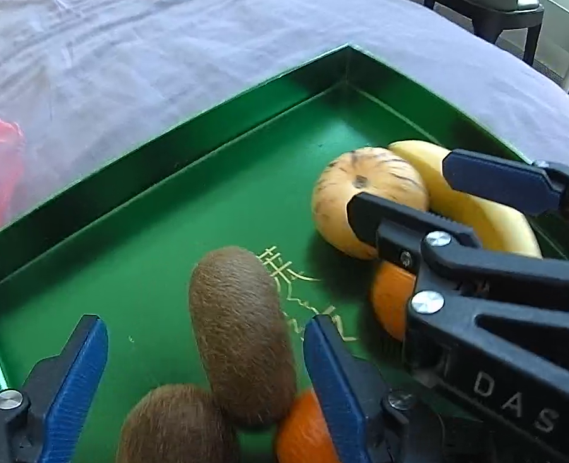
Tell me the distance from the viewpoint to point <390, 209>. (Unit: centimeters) 12.5cm
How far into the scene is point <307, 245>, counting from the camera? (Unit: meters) 0.194m
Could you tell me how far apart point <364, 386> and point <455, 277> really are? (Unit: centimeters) 3.4cm
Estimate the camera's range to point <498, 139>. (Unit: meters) 0.206m
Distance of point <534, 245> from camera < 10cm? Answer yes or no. No
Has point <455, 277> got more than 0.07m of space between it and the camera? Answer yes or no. Yes
